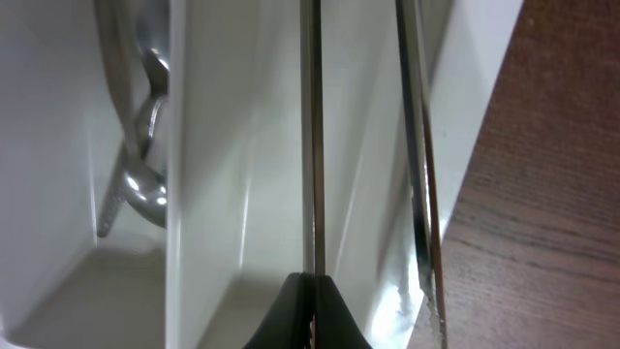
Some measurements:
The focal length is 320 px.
> What's the range from the camera to the point at column 32, row 174? I need it in mm.
138
> Out of the point at column 99, row 134 and the point at column 402, row 91, which one is the farther away?
point at column 99, row 134
> Now find how far the point at column 21, row 110 is from the point at column 402, row 91. I need it in mm.
159
